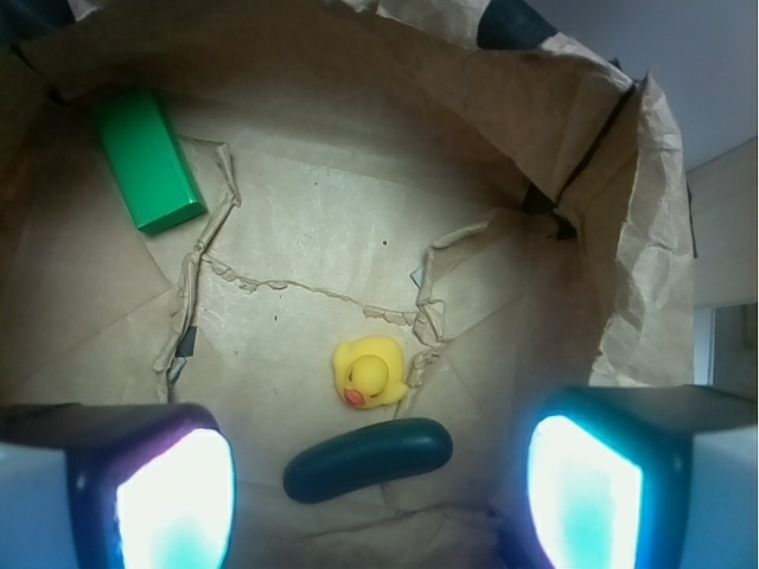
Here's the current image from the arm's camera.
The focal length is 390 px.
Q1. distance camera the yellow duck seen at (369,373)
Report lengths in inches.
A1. Roughly 6.3 inches.

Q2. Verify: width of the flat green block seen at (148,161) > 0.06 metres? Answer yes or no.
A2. no

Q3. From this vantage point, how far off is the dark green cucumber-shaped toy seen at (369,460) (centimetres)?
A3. I'd say 15.7 centimetres.

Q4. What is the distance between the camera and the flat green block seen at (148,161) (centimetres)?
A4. 17.0 centimetres from the camera.

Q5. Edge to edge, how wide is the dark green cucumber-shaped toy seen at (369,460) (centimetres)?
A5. About 2.3 centimetres across.

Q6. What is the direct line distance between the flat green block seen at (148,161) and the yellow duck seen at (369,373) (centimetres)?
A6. About 13.4 centimetres, straight-line.

